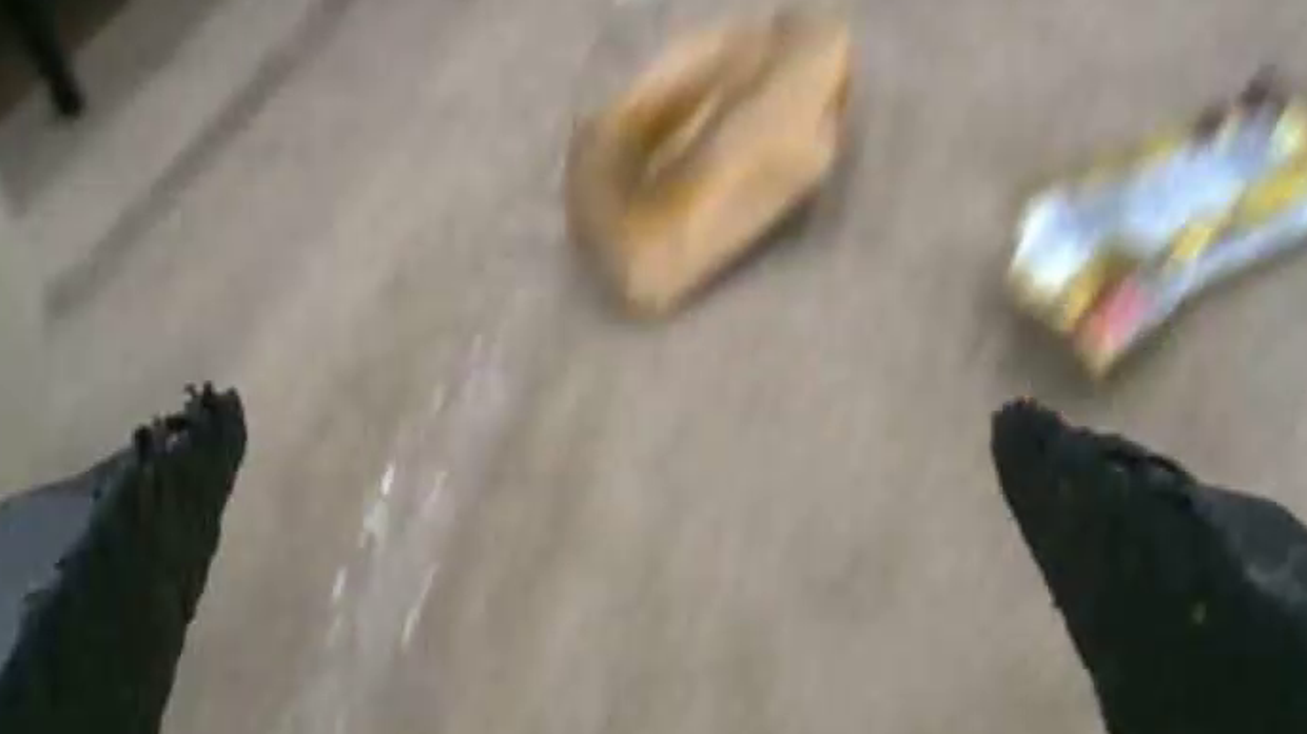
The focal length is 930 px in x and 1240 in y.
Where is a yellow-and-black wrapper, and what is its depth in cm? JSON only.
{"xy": [1186, 219], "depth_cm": 42.2}
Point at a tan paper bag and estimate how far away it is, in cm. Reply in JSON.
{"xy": [708, 151], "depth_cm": 49.3}
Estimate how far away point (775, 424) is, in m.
0.427
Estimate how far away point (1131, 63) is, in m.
0.526
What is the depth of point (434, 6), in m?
0.812
